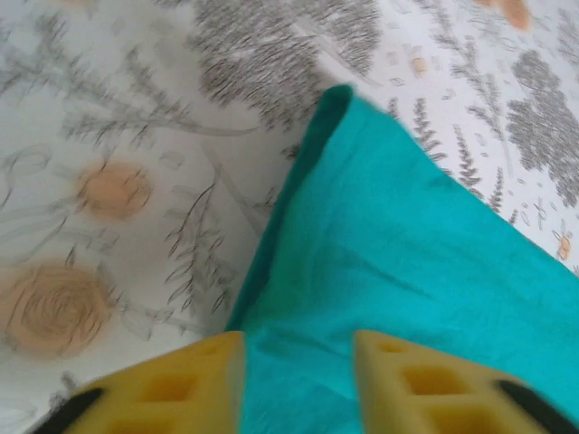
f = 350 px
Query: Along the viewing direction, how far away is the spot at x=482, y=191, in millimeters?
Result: 201 mm.
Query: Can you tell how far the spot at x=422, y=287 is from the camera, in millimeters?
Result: 156 mm.
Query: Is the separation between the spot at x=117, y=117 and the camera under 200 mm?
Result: Yes.
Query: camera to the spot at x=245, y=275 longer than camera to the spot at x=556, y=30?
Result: No.
